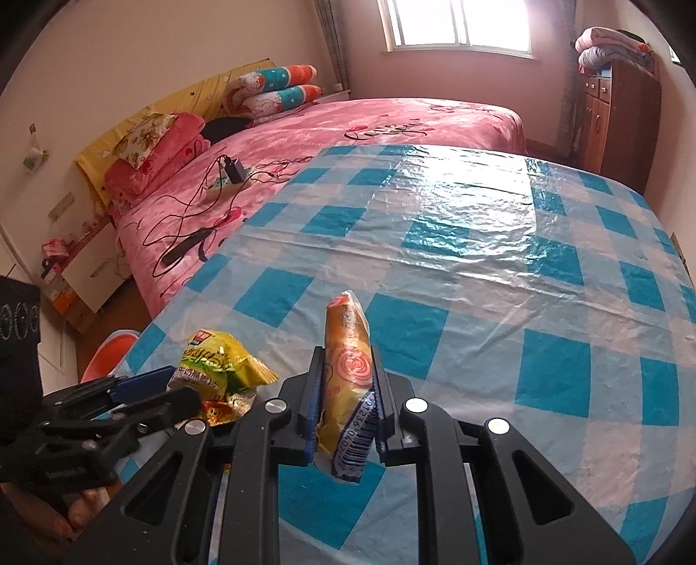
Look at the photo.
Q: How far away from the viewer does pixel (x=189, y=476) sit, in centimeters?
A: 4.4 centimeters.
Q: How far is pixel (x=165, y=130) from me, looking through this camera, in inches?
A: 42.3 inches.
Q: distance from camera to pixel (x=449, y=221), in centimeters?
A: 24.7 centimeters.
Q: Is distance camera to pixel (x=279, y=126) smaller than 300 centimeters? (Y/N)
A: Y.
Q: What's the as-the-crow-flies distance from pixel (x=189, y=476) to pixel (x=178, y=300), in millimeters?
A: 254 millimeters.
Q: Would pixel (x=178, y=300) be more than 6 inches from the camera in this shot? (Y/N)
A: Y.
